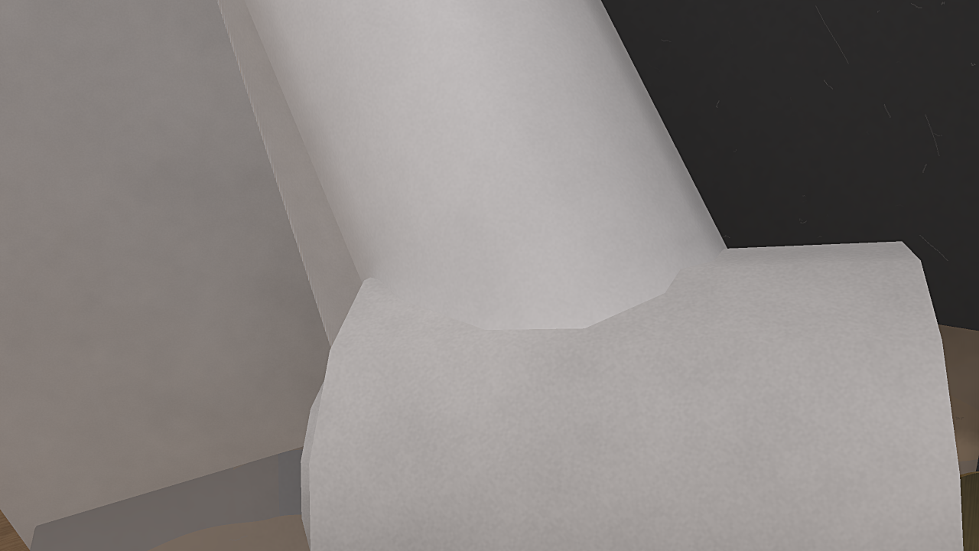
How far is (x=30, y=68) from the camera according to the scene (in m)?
0.436

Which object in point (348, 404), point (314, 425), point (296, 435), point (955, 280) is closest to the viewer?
point (348, 404)

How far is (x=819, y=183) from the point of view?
428 mm

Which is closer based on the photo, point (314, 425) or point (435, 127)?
point (435, 127)

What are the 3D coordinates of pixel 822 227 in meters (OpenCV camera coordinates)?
(0.152, -0.022, 0.440)

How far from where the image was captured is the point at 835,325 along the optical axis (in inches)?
6.53

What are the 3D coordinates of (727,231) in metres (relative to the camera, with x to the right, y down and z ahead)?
(0.115, -0.021, 0.467)

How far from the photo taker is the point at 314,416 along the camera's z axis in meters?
0.398

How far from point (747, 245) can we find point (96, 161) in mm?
316

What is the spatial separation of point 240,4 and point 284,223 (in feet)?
0.757

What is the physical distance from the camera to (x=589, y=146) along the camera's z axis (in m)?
0.189

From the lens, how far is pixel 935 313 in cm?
43.9

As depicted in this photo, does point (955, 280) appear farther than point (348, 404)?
Yes

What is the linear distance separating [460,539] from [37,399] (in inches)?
17.20

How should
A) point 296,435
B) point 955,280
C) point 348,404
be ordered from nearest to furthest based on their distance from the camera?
point 348,404
point 955,280
point 296,435

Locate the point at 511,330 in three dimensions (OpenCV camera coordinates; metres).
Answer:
(0.004, 0.010, 0.181)

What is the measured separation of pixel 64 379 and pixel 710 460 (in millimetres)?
457

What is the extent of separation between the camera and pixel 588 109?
19.3 centimetres

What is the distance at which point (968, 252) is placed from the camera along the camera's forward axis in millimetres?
413

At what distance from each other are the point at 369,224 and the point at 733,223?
29.9 cm

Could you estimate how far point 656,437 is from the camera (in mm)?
163

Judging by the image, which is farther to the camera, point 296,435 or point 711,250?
point 296,435

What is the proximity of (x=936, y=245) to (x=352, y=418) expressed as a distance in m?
0.327
